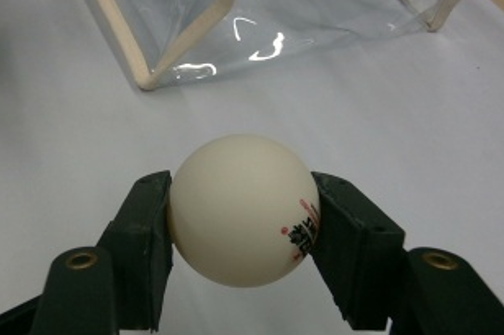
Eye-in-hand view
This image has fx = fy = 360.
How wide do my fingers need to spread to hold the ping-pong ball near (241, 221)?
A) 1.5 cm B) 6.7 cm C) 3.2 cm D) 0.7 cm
C)
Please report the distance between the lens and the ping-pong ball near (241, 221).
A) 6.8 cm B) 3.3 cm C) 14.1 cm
A)
